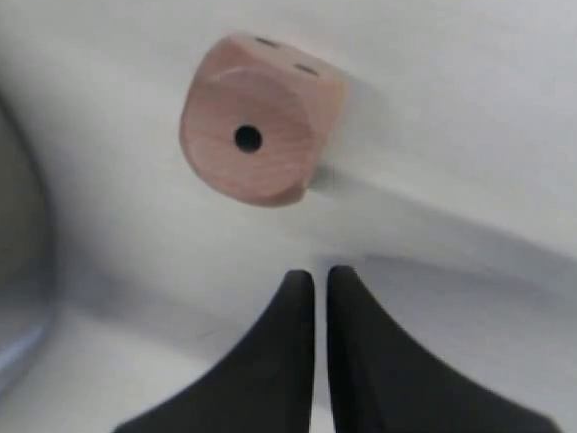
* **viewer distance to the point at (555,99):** 11.0 centimetres
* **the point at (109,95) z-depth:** 13.0 centimetres
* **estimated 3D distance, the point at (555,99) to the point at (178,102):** 9.1 centimetres
